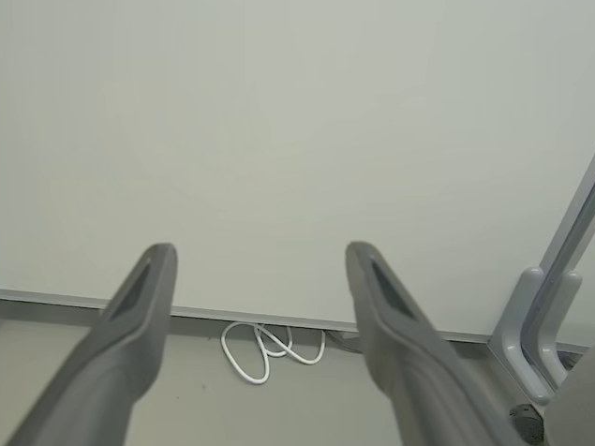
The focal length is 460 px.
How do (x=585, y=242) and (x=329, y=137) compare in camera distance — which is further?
(x=585, y=242)

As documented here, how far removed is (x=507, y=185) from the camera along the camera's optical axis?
2.509 ft

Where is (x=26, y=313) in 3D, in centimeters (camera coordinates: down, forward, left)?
(16.9, 82.8, 50.5)

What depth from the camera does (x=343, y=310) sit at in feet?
2.781

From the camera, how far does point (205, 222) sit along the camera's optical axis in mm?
740

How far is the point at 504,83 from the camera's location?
2.246 ft

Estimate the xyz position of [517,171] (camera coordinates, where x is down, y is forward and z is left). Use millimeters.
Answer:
(-83, 755, -357)

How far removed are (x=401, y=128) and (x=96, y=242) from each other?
0.517m

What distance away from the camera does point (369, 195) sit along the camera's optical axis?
0.747 m

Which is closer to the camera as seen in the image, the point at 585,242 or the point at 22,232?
the point at 22,232

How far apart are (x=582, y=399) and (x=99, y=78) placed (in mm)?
782

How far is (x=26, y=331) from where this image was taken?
791 millimetres

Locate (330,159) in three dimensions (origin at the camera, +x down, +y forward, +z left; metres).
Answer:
(-0.098, 0.712, -0.051)

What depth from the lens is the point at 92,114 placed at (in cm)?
64.4

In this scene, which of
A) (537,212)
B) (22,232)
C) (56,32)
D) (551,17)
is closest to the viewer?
(56,32)

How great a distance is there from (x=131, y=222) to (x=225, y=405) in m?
0.334

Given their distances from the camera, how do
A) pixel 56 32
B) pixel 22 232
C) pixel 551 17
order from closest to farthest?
pixel 56 32 < pixel 551 17 < pixel 22 232

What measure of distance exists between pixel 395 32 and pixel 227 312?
535 millimetres

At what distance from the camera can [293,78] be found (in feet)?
2.134

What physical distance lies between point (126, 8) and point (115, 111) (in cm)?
13.8

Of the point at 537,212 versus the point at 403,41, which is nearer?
the point at 403,41

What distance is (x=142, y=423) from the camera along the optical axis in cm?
67.7

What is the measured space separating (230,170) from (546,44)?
49.2cm
